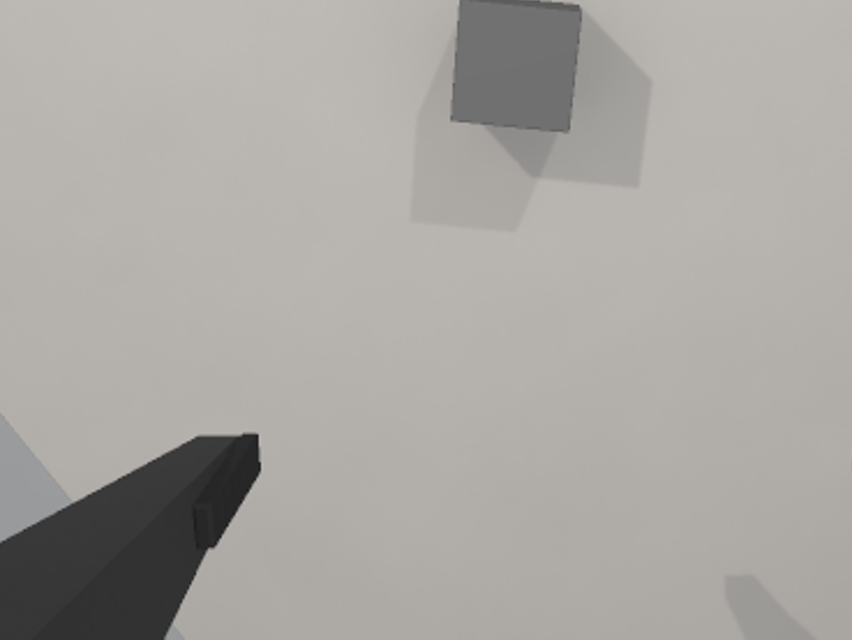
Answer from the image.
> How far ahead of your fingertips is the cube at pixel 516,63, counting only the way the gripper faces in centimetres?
11.2 centimetres
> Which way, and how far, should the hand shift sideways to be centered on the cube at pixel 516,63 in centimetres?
left by 1.0 centimetres
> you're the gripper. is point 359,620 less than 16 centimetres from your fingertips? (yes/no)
no
